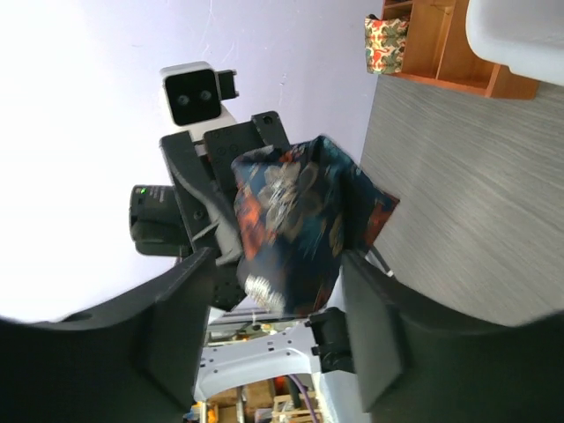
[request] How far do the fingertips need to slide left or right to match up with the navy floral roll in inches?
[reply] right by 0.5 in
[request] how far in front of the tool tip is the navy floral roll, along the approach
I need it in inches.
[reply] about 0.5 in
